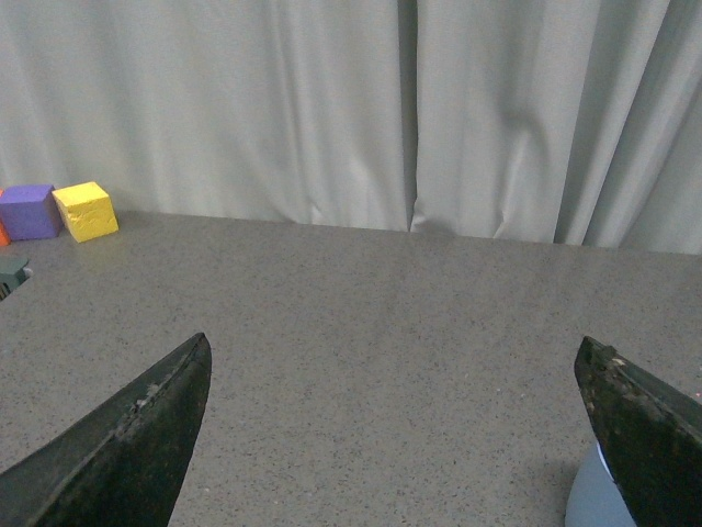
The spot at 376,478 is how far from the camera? 35.7 cm
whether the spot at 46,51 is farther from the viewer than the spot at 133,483 yes
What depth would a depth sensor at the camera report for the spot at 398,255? 64.3 cm
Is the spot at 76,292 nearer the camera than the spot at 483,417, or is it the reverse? the spot at 483,417
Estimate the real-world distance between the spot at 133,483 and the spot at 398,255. 58.6 cm
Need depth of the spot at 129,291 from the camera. 53.4 cm
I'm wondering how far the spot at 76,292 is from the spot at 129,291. 6.3 cm
